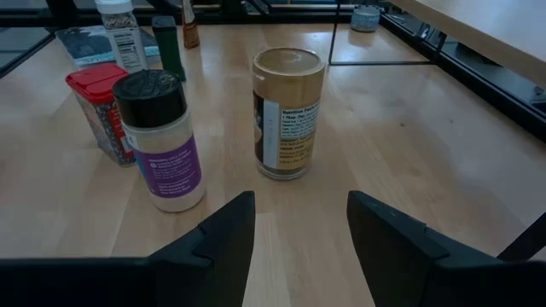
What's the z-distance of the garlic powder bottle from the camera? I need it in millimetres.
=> 185
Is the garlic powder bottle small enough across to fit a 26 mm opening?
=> No.
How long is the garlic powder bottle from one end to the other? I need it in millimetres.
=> 116
